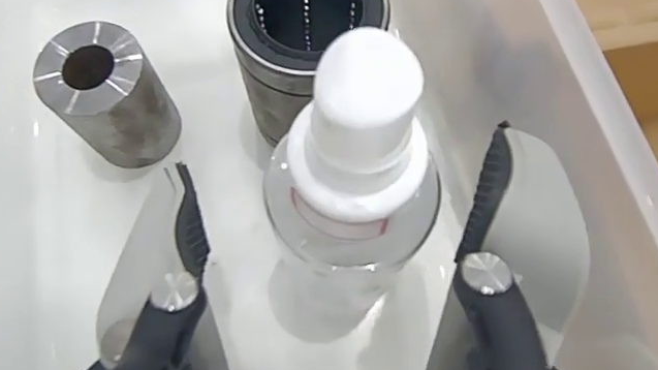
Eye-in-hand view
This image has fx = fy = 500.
Would the bored steel cylinder seen at (107,97) be narrow enough for fingers opened to 1.8 centimetres? True or false?

false

Going by the photo, to move the white-capped bottle seen at (355,197) to where the bored steel cylinder seen at (107,97) is, would you go right or left?

left

Measured from the camera, is the bored steel cylinder seen at (107,97) closer or farther than the white-capped bottle seen at (355,197)?

farther

If the bored steel cylinder seen at (107,97) were slid to the white-capped bottle seen at (355,197), which way would it move in the image, down or up?

down

